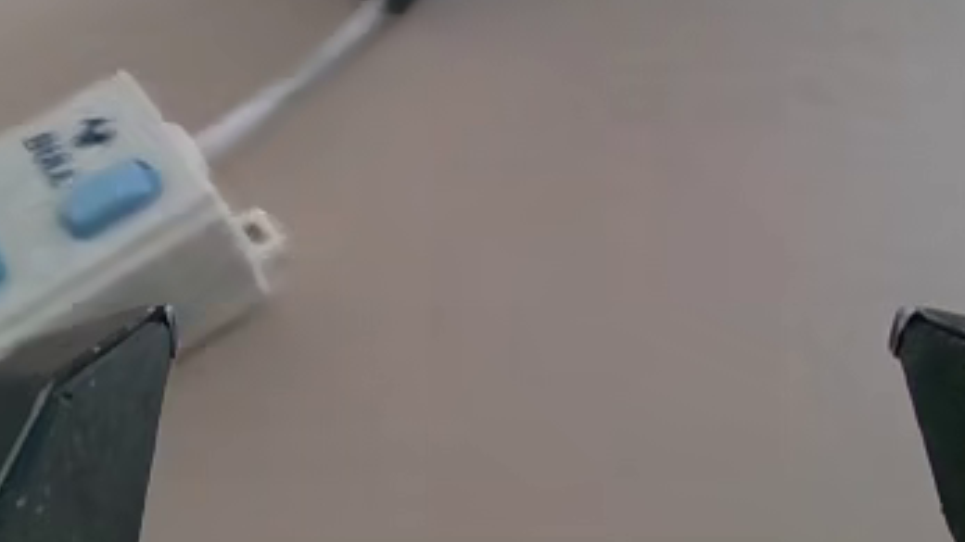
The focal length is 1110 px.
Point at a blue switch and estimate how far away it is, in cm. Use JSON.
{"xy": [109, 195], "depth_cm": 23.5}
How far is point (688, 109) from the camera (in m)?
0.27
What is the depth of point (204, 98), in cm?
30.4
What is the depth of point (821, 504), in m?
0.20
